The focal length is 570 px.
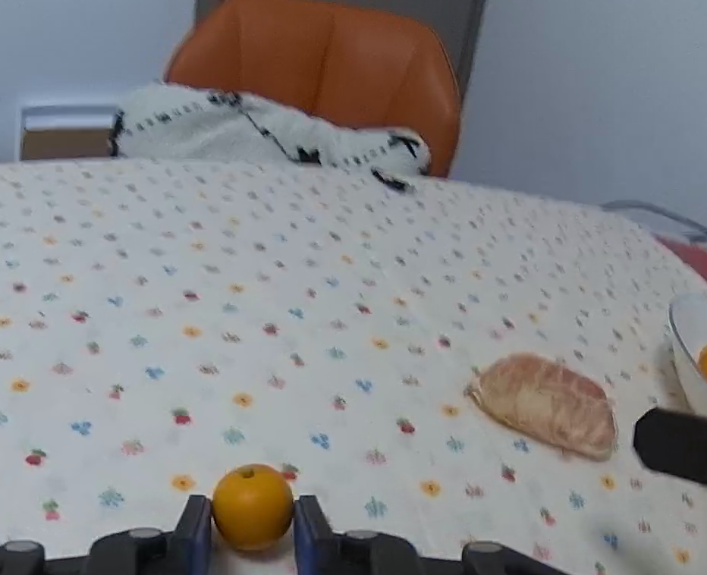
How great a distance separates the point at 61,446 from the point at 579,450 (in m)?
0.21

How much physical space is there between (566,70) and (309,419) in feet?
4.74

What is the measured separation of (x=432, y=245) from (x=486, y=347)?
0.12 metres

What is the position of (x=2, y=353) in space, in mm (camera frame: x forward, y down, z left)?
(205, 24, 147)

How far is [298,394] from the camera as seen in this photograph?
0.748 feet

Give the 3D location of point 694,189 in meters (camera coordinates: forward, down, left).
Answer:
(1.012, -0.228, -0.715)

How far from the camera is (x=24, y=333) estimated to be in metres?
0.22

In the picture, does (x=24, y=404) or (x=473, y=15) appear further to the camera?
(x=473, y=15)

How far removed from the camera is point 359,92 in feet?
3.00

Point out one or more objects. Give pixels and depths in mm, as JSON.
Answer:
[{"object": "small orange", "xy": [252, 504], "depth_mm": 140}, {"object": "orange chair", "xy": [323, 67], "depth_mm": 921}, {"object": "white cushion", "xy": [262, 131], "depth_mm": 806}]

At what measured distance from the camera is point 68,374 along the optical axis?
0.20m

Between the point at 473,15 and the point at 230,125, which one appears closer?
the point at 230,125

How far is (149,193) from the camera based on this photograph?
1.254 ft

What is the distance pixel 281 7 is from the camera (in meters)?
0.90

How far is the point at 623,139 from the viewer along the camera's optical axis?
3.928 feet

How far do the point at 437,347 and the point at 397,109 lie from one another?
69.3 cm

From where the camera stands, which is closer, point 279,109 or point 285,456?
point 285,456

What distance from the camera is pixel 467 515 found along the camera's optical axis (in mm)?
190
